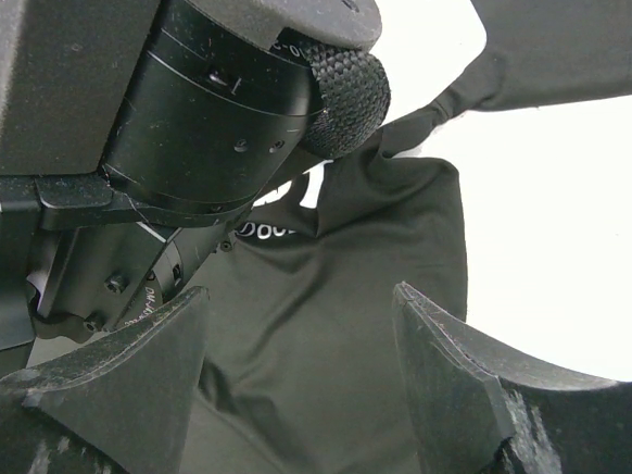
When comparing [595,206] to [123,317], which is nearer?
[123,317]

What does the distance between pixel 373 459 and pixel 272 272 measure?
0.142 m

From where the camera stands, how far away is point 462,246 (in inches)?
10.77

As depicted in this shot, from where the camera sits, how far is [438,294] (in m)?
0.273

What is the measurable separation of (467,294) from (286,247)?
0.128m

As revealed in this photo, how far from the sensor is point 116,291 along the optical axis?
11.8 cm

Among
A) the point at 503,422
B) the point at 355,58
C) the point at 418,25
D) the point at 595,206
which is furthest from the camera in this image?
the point at 418,25

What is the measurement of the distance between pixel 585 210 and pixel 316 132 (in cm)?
23.0

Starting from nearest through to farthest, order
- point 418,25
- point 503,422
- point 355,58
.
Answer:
point 503,422, point 355,58, point 418,25

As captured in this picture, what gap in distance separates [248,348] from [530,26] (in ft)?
0.972

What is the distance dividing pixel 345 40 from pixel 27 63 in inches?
2.04

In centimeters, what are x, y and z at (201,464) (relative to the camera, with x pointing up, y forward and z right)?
(-16.7, 31.0, -8.4)

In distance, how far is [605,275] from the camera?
9.68 inches

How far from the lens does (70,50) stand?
0.213ft

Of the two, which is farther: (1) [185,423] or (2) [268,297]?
(2) [268,297]

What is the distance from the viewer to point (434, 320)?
0.106 metres

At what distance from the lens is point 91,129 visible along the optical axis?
3.10 inches

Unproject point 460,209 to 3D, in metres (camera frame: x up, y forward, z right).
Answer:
(0.018, 0.277, 0.094)

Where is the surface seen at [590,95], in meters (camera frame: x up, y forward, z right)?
(0.089, 0.265, 0.172)

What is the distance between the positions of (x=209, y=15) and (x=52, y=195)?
0.048 metres

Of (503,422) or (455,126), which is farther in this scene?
(455,126)

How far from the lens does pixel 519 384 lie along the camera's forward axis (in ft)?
0.204

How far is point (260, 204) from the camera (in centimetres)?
31.4
